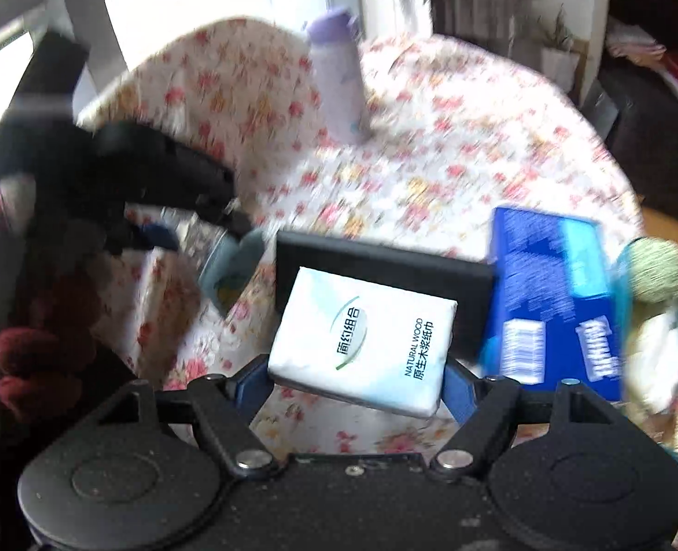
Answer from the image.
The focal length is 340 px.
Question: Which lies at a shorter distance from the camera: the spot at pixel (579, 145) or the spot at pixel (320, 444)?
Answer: The spot at pixel (320, 444)

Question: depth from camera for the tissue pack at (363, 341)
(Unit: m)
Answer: Approximately 0.123 meters

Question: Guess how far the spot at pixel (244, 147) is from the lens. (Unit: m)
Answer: Approximately 0.389 meters

